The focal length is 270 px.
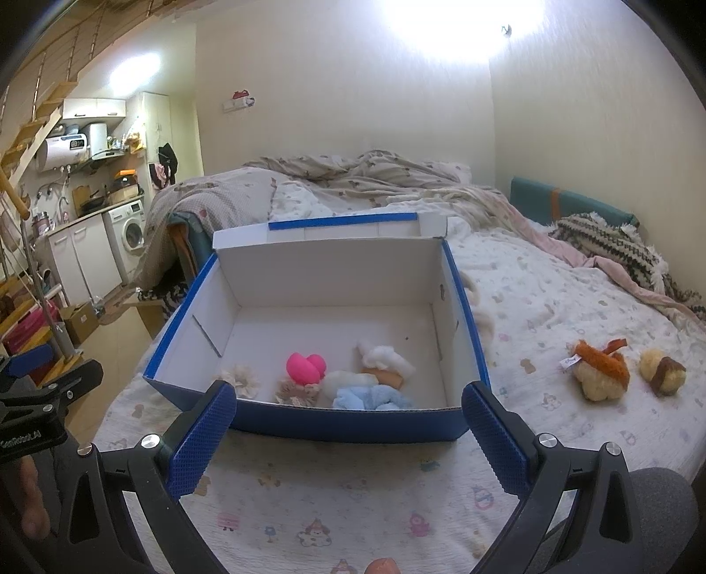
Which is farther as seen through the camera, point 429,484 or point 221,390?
point 429,484

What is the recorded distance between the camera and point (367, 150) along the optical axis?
5.171 feet

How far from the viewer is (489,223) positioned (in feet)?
3.385

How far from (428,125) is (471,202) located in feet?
2.835

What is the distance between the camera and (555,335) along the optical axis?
380 mm

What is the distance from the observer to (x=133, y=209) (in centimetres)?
217.1

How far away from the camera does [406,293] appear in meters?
0.408

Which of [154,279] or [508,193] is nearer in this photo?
[154,279]

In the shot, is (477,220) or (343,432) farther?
(477,220)

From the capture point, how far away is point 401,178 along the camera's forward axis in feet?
4.569

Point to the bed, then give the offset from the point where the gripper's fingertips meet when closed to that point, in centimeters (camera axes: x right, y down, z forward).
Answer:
[551, 308], offset (41.6, -3.2, 32.5)

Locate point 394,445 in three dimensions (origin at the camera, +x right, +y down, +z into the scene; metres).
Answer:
(0.048, 0.154, 0.269)

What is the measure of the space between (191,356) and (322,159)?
1.545 m

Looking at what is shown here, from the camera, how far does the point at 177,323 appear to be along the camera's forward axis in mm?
283

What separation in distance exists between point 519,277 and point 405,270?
421 mm

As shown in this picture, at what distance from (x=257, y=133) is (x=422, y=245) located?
5.702 feet

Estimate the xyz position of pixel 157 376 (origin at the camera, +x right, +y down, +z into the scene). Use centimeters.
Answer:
(-21.4, 7.8, 23.8)

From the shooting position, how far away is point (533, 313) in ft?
1.459

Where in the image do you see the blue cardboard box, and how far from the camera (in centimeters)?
(353,426), 22.5 centimeters
